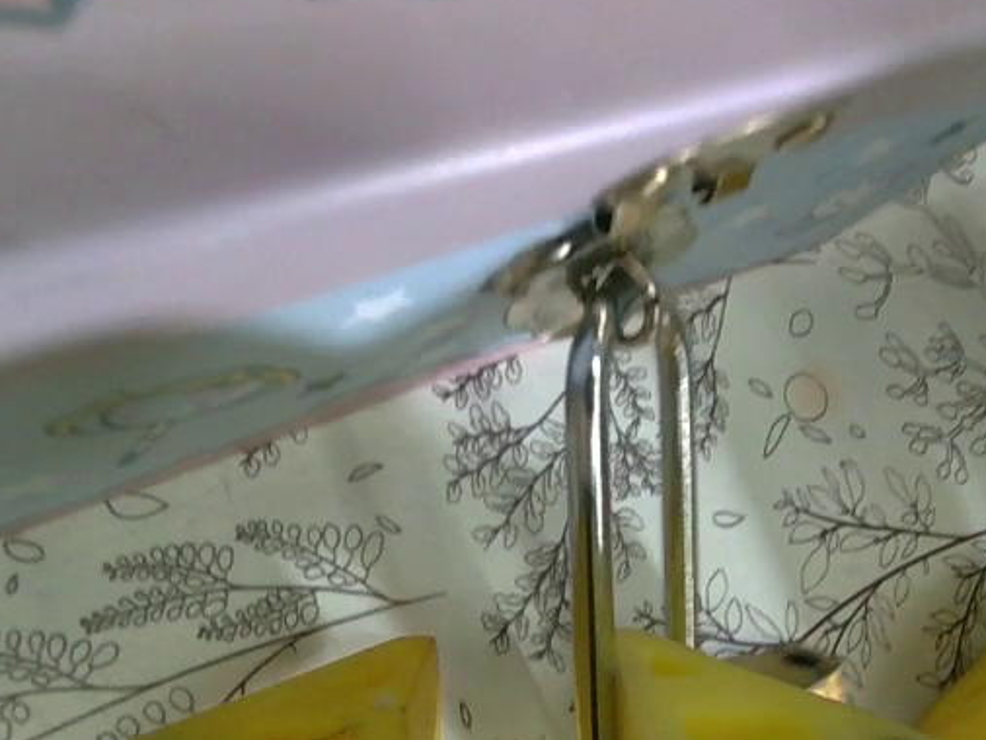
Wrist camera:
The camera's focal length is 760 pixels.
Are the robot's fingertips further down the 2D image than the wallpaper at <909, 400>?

Yes.

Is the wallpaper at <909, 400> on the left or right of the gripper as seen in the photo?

Right, judging by the image.

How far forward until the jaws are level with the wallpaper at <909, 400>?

The wallpaper at <909, 400>: 5.7 cm.

